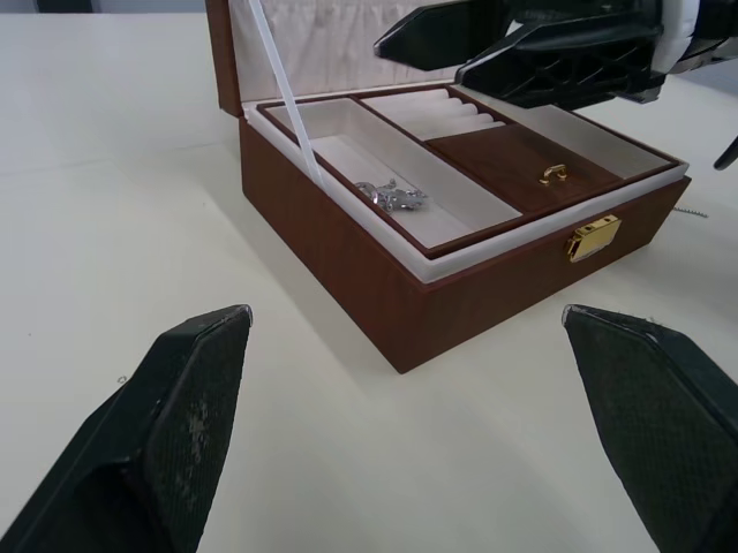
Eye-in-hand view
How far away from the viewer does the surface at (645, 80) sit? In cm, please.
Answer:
16.9 cm
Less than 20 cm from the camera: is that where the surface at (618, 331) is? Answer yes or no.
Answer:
yes
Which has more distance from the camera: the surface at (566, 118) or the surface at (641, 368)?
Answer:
the surface at (566, 118)
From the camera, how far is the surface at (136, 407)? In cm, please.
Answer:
6.0 cm
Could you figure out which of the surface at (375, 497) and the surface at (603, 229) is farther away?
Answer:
the surface at (603, 229)
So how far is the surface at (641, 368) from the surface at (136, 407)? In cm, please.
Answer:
7.7 cm
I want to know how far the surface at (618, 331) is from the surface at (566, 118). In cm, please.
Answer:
29.4 cm
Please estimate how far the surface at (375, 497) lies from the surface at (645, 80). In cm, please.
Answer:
18.2 cm
